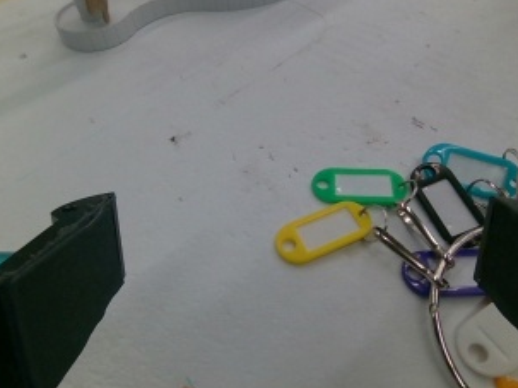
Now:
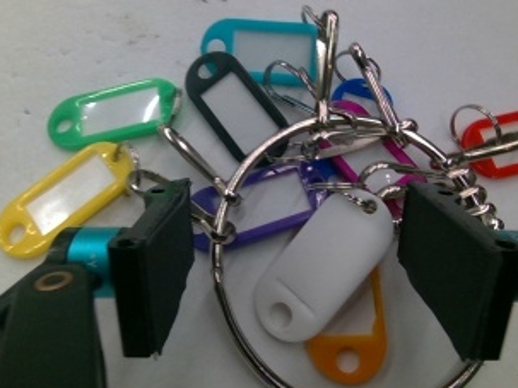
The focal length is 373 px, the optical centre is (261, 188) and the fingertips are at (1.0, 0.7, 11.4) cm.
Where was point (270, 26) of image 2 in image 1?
[477, 155]
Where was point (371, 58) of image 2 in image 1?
out of view
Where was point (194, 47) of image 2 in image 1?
[413, 155]
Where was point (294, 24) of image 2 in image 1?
[496, 158]
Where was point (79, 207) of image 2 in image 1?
[333, 240]
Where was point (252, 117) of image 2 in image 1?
[459, 211]
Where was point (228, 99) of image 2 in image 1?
[441, 196]
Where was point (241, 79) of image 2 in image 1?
[453, 185]
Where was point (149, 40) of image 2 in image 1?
[381, 144]
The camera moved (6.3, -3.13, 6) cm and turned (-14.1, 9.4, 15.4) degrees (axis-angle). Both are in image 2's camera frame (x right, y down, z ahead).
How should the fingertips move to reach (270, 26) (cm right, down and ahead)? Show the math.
Match in image 1: (477, 155)
Lens distortion: small
Without the rotation = (477, 155) rotated by (14.1, -9.4, -15.4) degrees = (386, 16)
Disparity in x = 386 − 270 = 116 px
Pixels from centre = 386 − 261 = 125 px
Depth = (focal length × move right − pixels from centre × move ahead) ÷ disparity = (373 × 6.3 − 125 × 6) ÷ 116 = (2349.9 − 750) ÷ 116 = 1599.9 ÷ 116 = 13.8 cm
Right of the camera = (x − centre x) × depth ÷ focal length = (270 − 261) × 13.8 ÷ 373 = 0.3 cm
Down from the camera = (y − centre y) × depth ÷ focal length = (26 − 188) × 13.8 ÷ 373 = -6.0 cm
From the fingertips = (right, down, depth) − fingertips = (0.3, -6.0, 13.8) − (1.0, 0.7, 11.4) = (-0.7, -6.7, 2.4) cm
Between the fingers? no
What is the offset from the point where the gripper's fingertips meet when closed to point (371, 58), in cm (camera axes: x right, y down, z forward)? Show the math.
Match in image 1: out of view, so can't triangulate
Depth ≈ 12.9 cm
Right of the camera = (x − centre x) × depth ÷ focal length = (371 − 261) × 12.9 ÷ 373 = 3.8 cm
Down from the camera = (y − centre y) × depth ÷ focal length = (58 − 188) × 12.9 ÷ 373 = -4.5 cm
From the fingertips = (right, down, depth) − fingertips = (3.8, -4.5, 12.9) − (1.0, 0.7, 11.4) = (2.8, -5.2, 1.5) cm
Between the fingers? no
